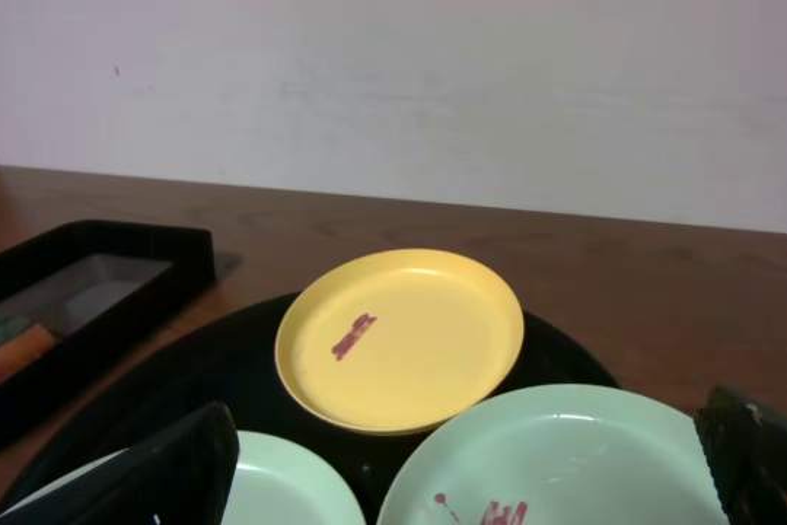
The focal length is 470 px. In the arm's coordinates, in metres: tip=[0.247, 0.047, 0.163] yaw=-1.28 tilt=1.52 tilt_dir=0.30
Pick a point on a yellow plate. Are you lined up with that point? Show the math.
Yellow plate: at (402, 328)
Where the gripper would land if lowered vertically: below the image
Gap right in the image ≈ -0.045 m
Gap up in the image ≈ 0.239 m
Image right, in the arm's axes = (cos(yaw), sin(yaw)) = (cos(-1.28), sin(-1.28)) = (0.287, -0.958)
Image up, in the arm's axes = (-sin(yaw), cos(yaw)) = (0.958, 0.287)
Move = gap right × image right + gap up × image up = -0.045 × (0.287, -0.958) + 0.239 × (0.958, 0.287) = (0.216, 0.112) m
New position = tip + move = (0.247, 0.047) + (0.216, 0.112) = (0.463, 0.159) m
Length of the move = √(0.216² + 0.112²) = 0.243 m
Lined up (within 0.02 m)? 0.243 ≥ 0.02, so no
